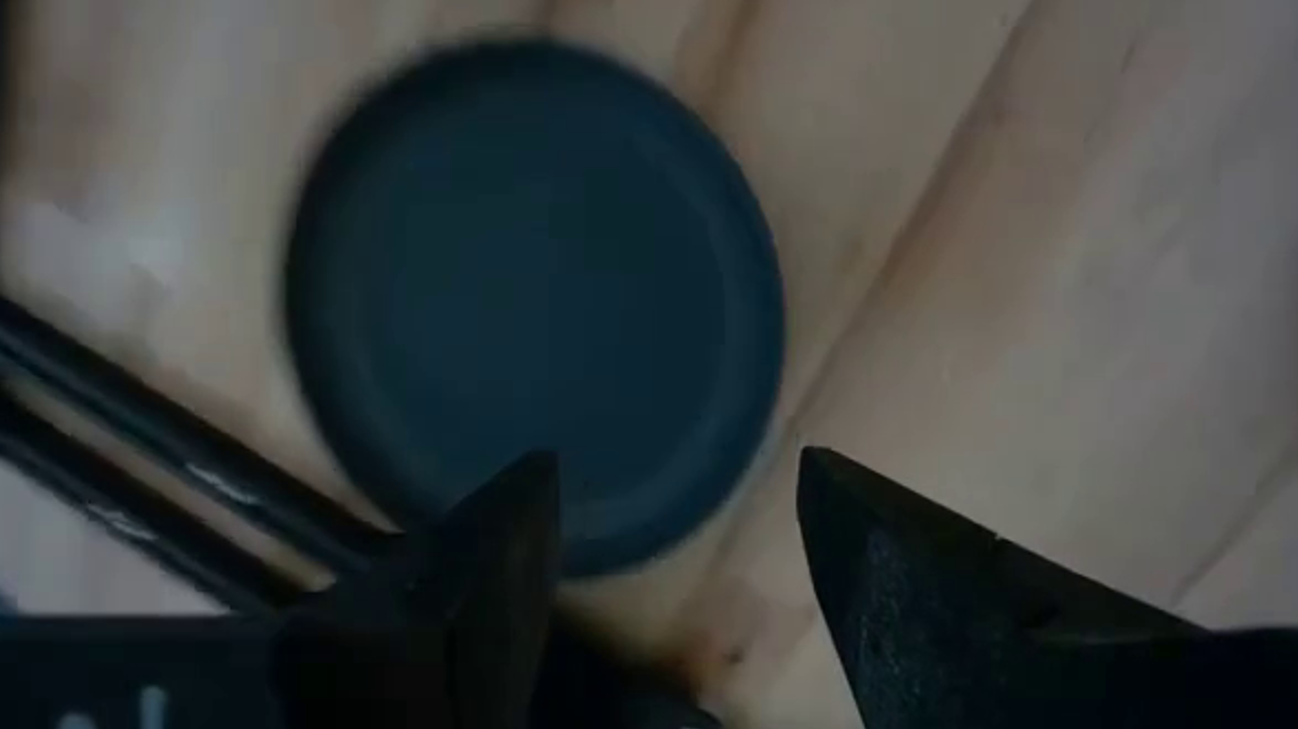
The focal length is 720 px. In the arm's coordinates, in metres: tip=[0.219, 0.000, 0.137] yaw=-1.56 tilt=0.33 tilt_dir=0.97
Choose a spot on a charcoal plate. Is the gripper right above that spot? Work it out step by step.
Charcoal plate: pixel (531, 288)
Where the gripper would land: (770, 350)
Gap right in the image ≈ -0.088 m
Gap up in the image ≈ 0.021 m
Image right, in the arm's axes = (cos(yaw), sin(yaw)) = (cos(-1.56), sin(-1.56)) = (0.011, -1.000)
Image up, in the arm's axes = (-sin(yaw), cos(yaw)) = (1.000, 0.011)
Move = gap right × image right + gap up × image up = -0.088 × (0.011, -1.000) + 0.021 × (1.000, 0.011) = (0.020, 0.088) m
Target = tip + move = (0.219, 0.000) + (0.020, 0.088) = (0.239, 0.088) m
Distance to move = √(0.020² + 0.088²) = 0.090 m
Lined up (within 0.02 m)? 0.090 ≥ 0.02, so no
